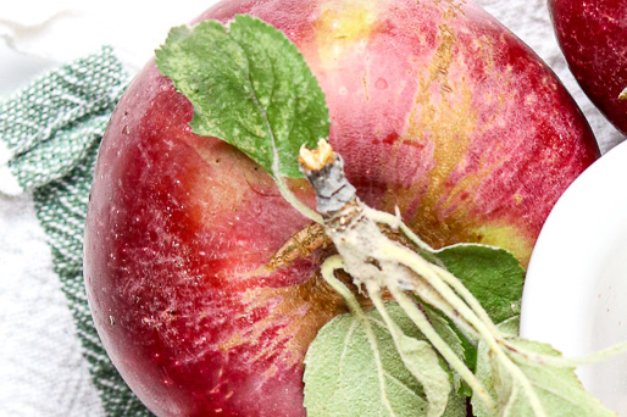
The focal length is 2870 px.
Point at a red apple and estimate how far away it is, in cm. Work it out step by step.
Position in the image: (238, 234)
Endpoints: (116, 362), (506, 28)
Size in pixels = sqrt((506 - 116)^2 + (362 - 28)^2) = 513 px
True size: about 8.5 cm
Depth = focal length * true size / size in pixels = 2870 * 8.5 / 513 = 47.6 cm
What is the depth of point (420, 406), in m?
0.462
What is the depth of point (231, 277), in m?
0.468
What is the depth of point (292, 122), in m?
0.439
